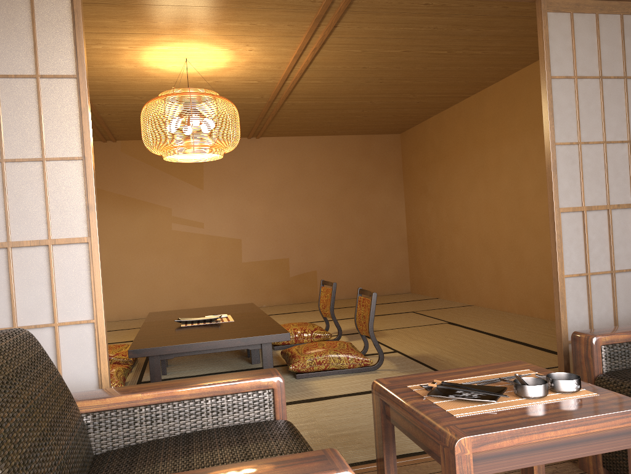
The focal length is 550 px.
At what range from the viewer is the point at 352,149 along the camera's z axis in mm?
8401

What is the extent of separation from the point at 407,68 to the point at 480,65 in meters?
0.73

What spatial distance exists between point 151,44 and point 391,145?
5.03 metres

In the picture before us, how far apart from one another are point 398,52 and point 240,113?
7.92 feet

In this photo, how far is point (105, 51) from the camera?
4222 mm

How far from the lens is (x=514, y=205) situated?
227 inches

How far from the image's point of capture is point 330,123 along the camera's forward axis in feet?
24.3

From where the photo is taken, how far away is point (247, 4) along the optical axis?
357cm

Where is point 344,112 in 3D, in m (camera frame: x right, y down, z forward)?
(0.37, -1.69, 6.81)

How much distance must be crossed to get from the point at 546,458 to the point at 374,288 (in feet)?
23.8

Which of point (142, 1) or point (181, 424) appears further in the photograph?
point (142, 1)

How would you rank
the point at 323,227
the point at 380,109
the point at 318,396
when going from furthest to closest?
the point at 323,227 > the point at 380,109 > the point at 318,396

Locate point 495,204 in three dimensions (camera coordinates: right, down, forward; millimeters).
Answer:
(2010, -484, 6113)

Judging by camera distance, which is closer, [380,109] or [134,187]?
[380,109]

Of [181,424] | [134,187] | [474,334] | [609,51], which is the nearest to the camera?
[181,424]

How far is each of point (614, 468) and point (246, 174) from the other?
670 centimetres

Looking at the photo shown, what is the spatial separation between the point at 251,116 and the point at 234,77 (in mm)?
1639

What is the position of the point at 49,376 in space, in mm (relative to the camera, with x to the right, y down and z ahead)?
(-698, 336, 1434)

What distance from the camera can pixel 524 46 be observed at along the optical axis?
4785 mm

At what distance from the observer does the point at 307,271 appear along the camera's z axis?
823 centimetres

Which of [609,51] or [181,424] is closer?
[181,424]

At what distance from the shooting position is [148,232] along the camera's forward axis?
7.71m

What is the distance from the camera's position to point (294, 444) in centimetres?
144
